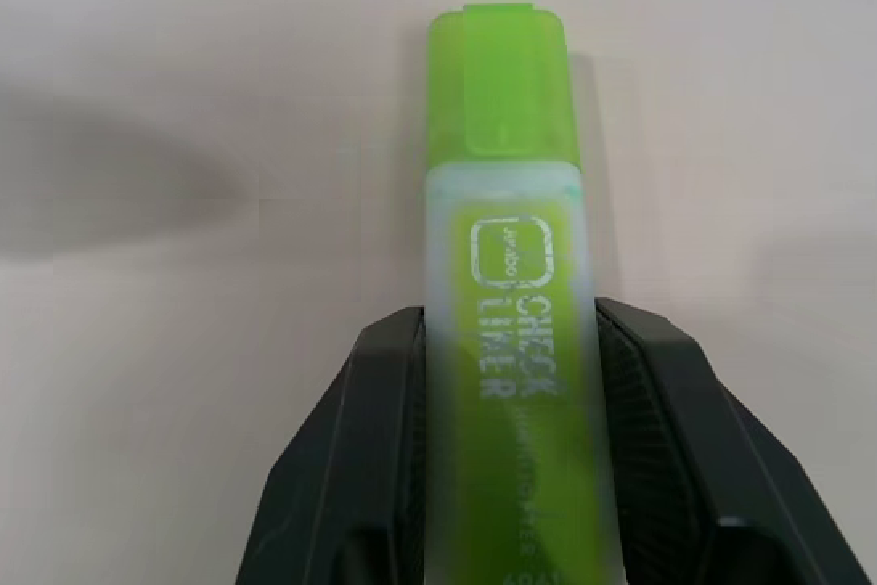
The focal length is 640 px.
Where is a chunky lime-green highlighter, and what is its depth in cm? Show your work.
Pixel: (508, 291)
Edge pixels: (428, 332), (596, 332)
Size in the image = 596 − 428 = 168 px
True size ≈ 2.3 cm
Distance from the camera = focal length × true size / size in the image = 640 × 2.3 / 168 = 8.8 cm
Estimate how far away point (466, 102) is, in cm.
9.8
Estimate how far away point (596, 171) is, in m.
0.124
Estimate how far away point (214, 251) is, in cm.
11.4
